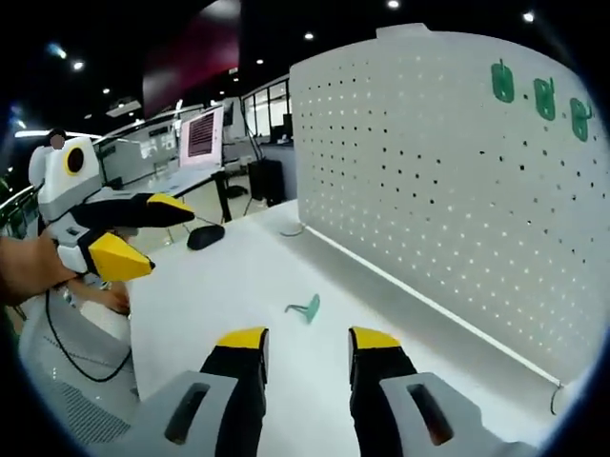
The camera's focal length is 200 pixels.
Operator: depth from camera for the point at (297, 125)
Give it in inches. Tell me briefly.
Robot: Roughly 14.1 inches.
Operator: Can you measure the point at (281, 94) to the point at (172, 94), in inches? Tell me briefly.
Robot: ~184.8 inches
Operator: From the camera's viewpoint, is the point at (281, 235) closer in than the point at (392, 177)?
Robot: no
